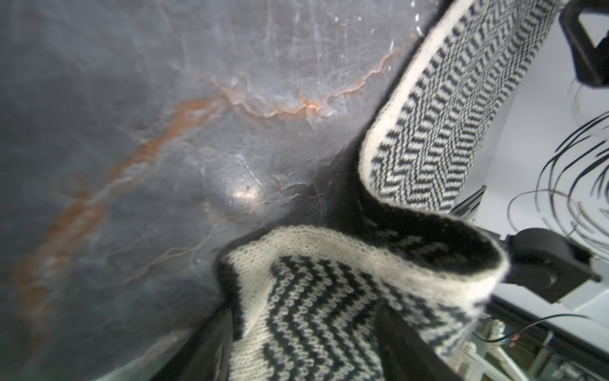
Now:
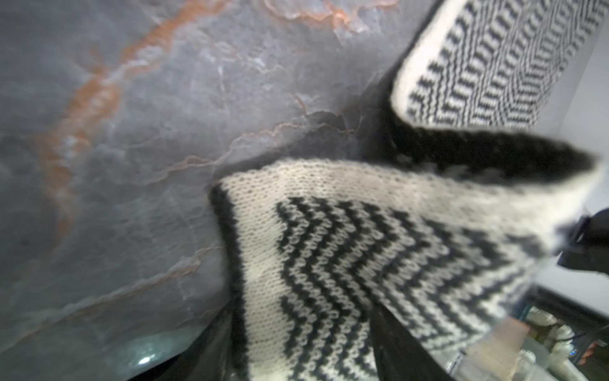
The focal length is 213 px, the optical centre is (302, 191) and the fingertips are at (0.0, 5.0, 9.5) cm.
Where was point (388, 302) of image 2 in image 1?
[357, 353]
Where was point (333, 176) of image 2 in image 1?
[316, 239]
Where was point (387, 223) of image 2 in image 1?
[357, 281]
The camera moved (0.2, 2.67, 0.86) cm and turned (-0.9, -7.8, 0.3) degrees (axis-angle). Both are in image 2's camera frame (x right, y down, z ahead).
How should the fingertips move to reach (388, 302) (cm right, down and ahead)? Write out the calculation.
In image 1: (357, 353)
Lens distortion: small, but non-square pixels can throw off triangulation
Estimated depth ~ 9.4 cm
Right of the camera ~ 3.8 cm
Down from the camera ~ 4.6 cm
From the fingertips = (right, down, depth) - fingertips = (3.8, 4.6, 9.4) - (0.0, 5.0, 9.5) = (3.8, -0.4, -0.1) cm
Would the fingertips close on that exact spot? maybe
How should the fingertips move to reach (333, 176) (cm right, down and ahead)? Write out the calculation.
In image 1: (316, 239)
Lens distortion: small
Without the rotation = (316, 239) rotated by (0.9, 7.8, -0.3) degrees = (346, 236)
Shift in y = 236 - 176 = 60 px
Pixels from centre = 236 - 191 = 45 px
Depth = (focal length * move down - pixels from centre * move ahead) / shift = (213 * 2.67 - 45 * 0.86) / 60 = (568.71 - 38.7) / 60 = 530.01 / 60 = 8.8 cm
Right of the camera = (x - centre x) * depth / focal length = (333 - 302) * 8.8 / 213 = 1.3 cm
Down from the camera = (y - centre y) * depth / focal length = (176 - 191) * 8.8 / 213 = -0.6 cm
From the fingertips = (right, down, depth) - fingertips = (1.3, -0.6, 8.8) - (0.0, 5.0, 9.5) = (1.3, -5.6, -0.7) cm
Would the fingertips close on that exact spot? no
